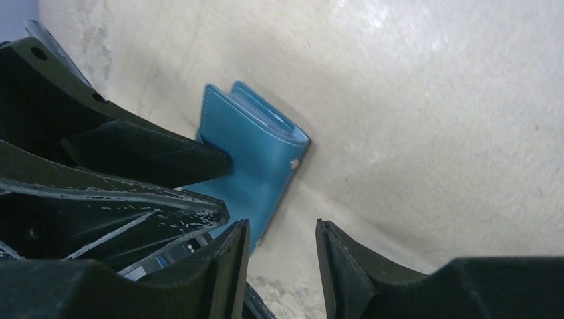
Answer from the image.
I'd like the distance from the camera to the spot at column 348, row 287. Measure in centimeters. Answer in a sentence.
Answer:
From the lens, the spot at column 348, row 287 is about 8.6 centimetres away.
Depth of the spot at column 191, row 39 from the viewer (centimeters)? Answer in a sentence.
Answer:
Measured from the camera, the spot at column 191, row 39 is 22.5 centimetres away.
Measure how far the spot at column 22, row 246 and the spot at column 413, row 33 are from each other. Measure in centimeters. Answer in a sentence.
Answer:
Measured point to point, the spot at column 22, row 246 and the spot at column 413, row 33 are 18.9 centimetres apart.
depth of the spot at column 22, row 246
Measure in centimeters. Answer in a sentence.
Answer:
The camera is separated from the spot at column 22, row 246 by 11.6 centimetres.
